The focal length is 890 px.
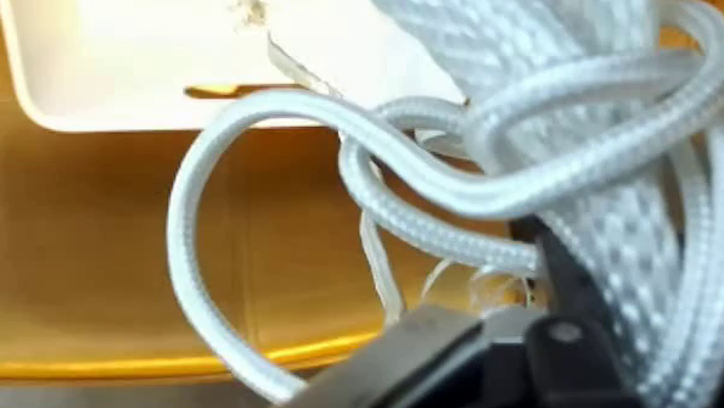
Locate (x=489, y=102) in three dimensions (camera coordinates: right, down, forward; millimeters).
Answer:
(21, -17, 147)

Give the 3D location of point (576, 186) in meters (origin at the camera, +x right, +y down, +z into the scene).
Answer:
(0.034, -0.003, 0.140)

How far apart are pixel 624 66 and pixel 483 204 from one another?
0.106 ft

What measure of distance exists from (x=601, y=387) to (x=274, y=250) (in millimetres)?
534

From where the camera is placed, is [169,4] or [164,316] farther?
[169,4]

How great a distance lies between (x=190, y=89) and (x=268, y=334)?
199 mm

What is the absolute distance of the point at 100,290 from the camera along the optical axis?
0.603m

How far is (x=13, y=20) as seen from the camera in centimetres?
57.6

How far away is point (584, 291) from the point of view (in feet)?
0.456

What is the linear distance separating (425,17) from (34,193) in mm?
573

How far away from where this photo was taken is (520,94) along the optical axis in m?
0.143

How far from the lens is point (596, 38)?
0.150 m

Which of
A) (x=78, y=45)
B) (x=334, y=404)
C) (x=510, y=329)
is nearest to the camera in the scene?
(x=334, y=404)

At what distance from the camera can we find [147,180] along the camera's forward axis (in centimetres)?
69.4

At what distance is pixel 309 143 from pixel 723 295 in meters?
0.610

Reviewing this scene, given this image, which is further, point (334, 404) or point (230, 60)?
point (230, 60)

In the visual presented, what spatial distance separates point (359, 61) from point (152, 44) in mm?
163

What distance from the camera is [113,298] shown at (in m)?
0.598

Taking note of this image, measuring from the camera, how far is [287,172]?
0.703 meters

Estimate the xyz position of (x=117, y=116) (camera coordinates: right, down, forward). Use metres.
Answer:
(-0.159, -0.058, 0.612)

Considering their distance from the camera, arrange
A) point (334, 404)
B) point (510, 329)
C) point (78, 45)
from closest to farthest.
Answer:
point (334, 404), point (510, 329), point (78, 45)

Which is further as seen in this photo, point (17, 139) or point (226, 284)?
point (17, 139)

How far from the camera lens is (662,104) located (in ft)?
0.462
